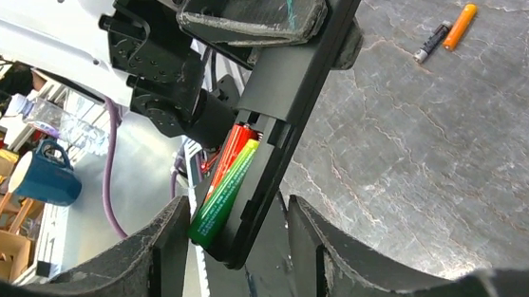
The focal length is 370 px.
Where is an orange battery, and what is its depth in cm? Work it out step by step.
Position in the image: (469, 10)
Edges: (447, 48), (473, 4)
Apparent size = √((473 - 447)² + (48 - 4)²) = 51 px
Physical size ≈ 4.5 cm
Distance from the camera = focal length · physical size / apparent size = 370 · 4.5 / 51 = 32.6 cm
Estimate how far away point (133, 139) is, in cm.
69.4
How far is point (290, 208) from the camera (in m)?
0.139
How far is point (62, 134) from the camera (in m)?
0.715
